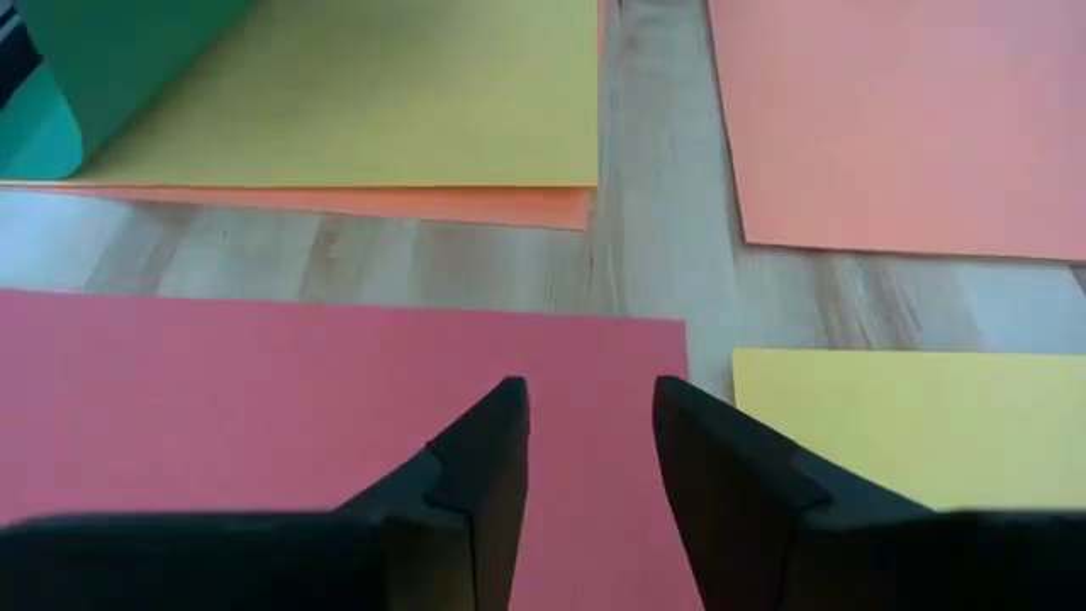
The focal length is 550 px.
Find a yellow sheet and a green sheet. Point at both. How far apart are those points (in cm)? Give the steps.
Yellow sheet: at (348, 92), depth ≈ 28.4 cm
Green sheet: at (119, 44), depth ≈ 23.8 cm
Difference in the image plane ≈ 8.4 cm
Depth difference = 28.4 - 23.8 = 4.6 cm
Straight-line distance = √(difference in the image plane² + depth difference²) = √(8.4² + 4.6²) = 9.6 cm
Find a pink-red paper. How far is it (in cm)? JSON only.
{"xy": [187, 404], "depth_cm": 19.3}
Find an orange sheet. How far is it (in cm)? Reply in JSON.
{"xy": [906, 102], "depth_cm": 26.9}
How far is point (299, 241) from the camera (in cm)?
23.2
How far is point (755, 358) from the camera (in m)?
0.20
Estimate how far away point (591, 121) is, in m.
0.27
